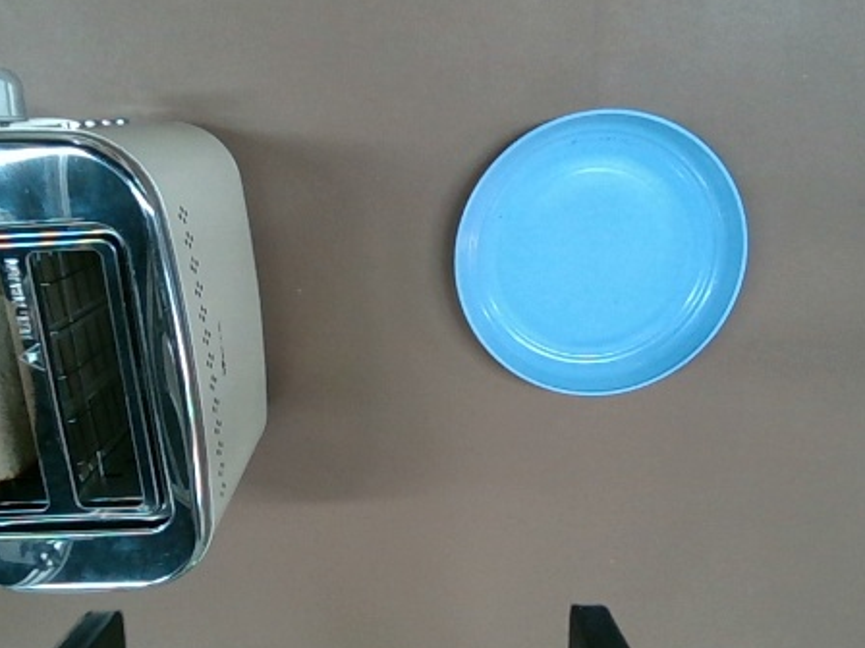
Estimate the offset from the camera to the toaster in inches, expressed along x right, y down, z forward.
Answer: (-5.3, -2.1, 13.7)
